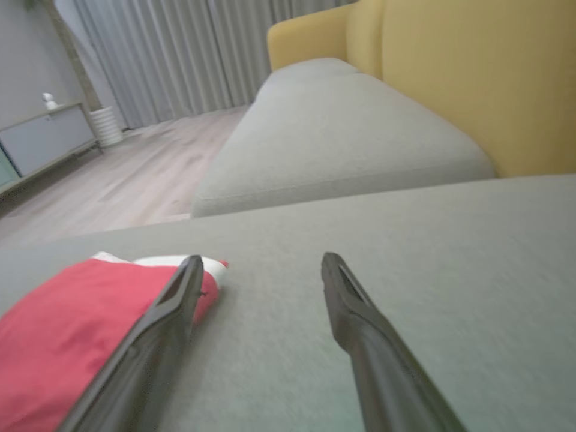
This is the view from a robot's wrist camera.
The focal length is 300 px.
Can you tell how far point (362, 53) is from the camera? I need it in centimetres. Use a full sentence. The distance from the camera to point (362, 53) is 165.6 centimetres.
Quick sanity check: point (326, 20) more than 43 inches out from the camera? yes
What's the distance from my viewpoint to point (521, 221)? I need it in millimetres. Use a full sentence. In this image, the depth of point (521, 221) is roughly 277 millimetres.
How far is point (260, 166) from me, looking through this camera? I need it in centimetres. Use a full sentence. The z-distance from the camera to point (260, 166) is 58.6 centimetres.
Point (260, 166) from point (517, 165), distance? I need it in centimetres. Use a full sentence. The distance from point (260, 166) to point (517, 165) is 42.8 centimetres.
